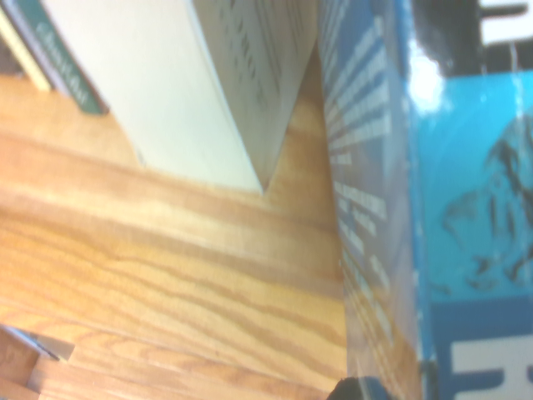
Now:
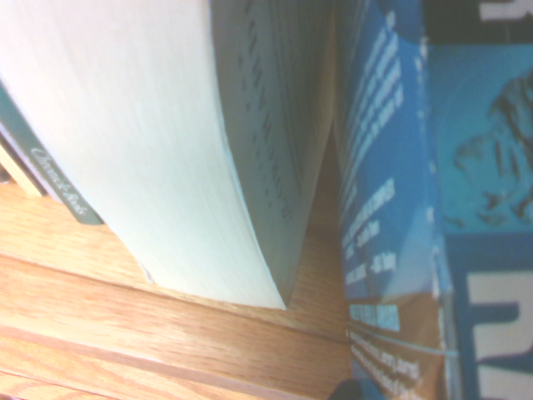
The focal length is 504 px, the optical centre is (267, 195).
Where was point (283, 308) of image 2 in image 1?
[260, 190]
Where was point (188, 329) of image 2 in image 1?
[174, 204]
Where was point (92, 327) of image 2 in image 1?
[91, 196]
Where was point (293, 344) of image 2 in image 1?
[267, 221]
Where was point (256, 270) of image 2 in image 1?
[228, 140]
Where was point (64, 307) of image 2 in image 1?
[67, 180]
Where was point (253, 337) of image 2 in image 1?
[231, 213]
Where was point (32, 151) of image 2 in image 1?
[39, 28]
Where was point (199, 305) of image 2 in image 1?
[185, 185]
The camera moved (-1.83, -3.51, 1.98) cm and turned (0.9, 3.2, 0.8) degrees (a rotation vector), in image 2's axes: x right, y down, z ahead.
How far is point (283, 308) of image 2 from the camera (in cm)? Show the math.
Match in image 1: (260, 190)
Lens distortion: small
With the camera's turn undone = (260, 190) rotated by (-0.9, -3.2, -0.8) degrees = (232, 198)
Parallax in y = 198 - 308 = -110 px
Pixels from centre = 198 - 195 = 3 px
Depth = (focal length · move down - pixels from centre · move ahead) / parallax = (504 · (-3.51) - 3 · 1.98) / (-110) = (-1769.04 - 5.94) / (-110) = -1774.98 / (-110) = 16.1 cm
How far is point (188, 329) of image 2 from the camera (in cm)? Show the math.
Match in image 1: (174, 204)
Lens distortion: small
With the camera's turn undone = (174, 204) rotated by (-0.9, -3.2, -0.8) degrees = (145, 214)
Parallax in y = 214 - 329 = -115 px
Pixels from centre = 214 - 195 = 19 px
Depth = (focal length · move down - pixels from centre · move ahead) / parallax = (504 · (-3.51) - 19 · 1.98) / (-115) = (-1769.04 - 37.62) / (-115) = -1806.66 / (-115) = 15.7 cm
